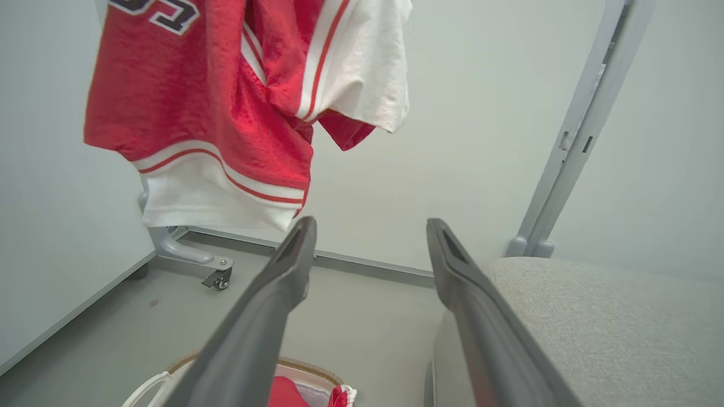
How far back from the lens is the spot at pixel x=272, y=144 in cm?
18.7

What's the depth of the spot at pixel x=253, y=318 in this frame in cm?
6.8

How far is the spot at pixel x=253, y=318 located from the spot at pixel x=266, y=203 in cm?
14.0

